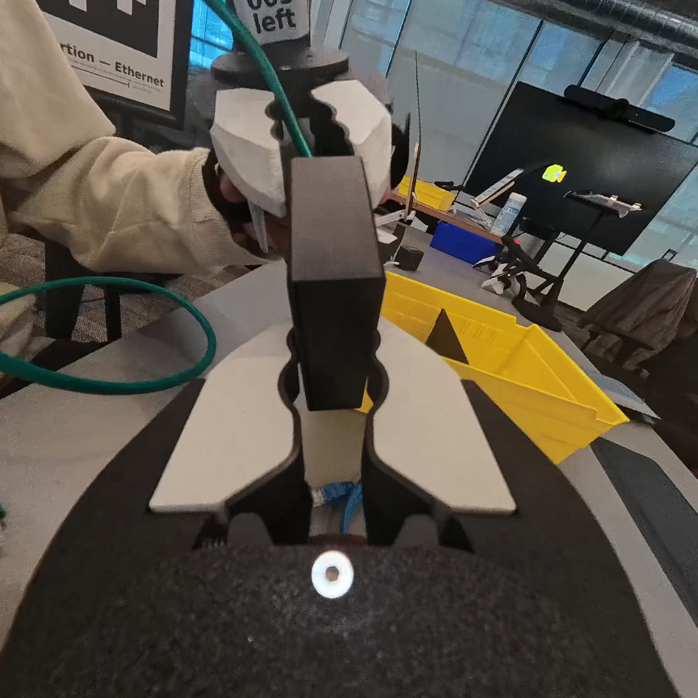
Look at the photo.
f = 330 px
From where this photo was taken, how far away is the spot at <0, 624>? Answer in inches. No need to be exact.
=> 6 inches.
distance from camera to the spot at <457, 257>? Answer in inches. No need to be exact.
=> 59 inches.
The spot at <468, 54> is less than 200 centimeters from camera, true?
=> No.
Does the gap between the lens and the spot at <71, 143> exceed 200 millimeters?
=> Yes.
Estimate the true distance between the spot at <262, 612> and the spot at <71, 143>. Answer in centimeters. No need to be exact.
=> 46 centimeters.
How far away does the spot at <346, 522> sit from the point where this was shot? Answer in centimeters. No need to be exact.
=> 24 centimeters.
